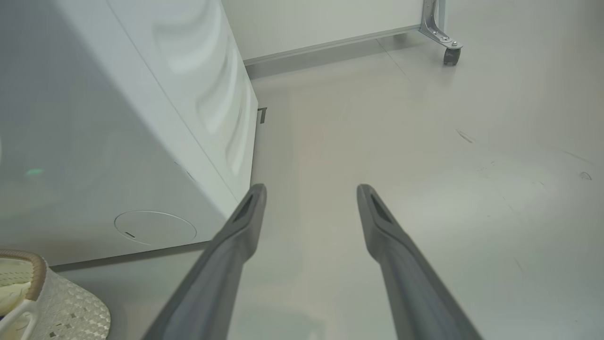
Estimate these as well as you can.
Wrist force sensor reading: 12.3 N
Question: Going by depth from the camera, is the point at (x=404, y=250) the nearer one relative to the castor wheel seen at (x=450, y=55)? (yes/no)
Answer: Yes.

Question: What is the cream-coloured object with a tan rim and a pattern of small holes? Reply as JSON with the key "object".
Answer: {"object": "basket"}

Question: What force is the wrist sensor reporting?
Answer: The wrist sensor is reporting 12.3 N.

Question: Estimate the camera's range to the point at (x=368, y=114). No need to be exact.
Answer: The depth is 0.61 m.

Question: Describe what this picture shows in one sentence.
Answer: Two grey gripper fingers point out over a smooth grey floor, with a white appliance and part of a woven-look basket on the left and a wheeled metal leg at the top right.

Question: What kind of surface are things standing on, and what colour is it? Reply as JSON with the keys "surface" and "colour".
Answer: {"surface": "smooth floor", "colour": "grey"}

